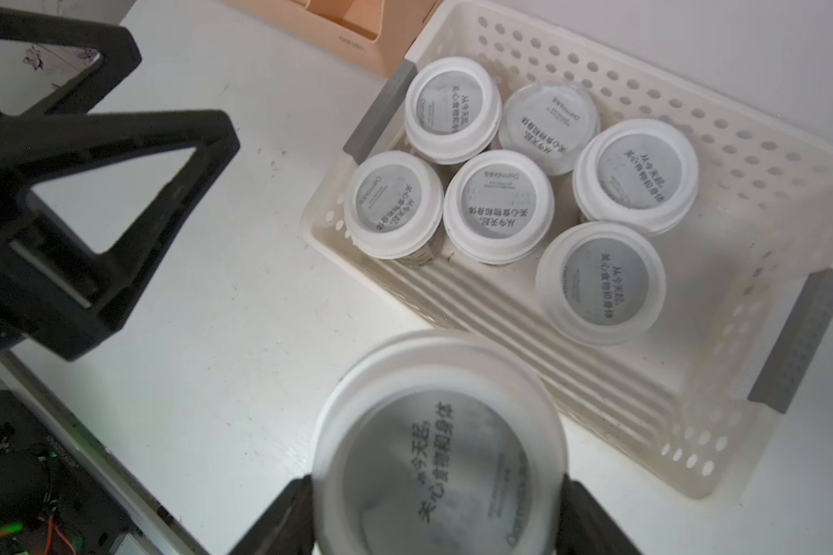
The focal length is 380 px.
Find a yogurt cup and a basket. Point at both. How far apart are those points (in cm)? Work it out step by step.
Yogurt cup: pixel (602, 283), depth ≈ 23.1 cm
Basket: pixel (684, 395), depth ≈ 26.6 cm
Difference in the image plane ≈ 10.5 cm
Depth difference = 26.6 − 23.1 = 3.5 cm
Distance = √(difference in the image plane² + depth difference²) = √(10.5² + 3.5²) = 11.1 cm
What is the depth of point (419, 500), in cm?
10.1
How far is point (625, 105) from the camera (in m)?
0.275
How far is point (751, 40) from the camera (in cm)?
32.3
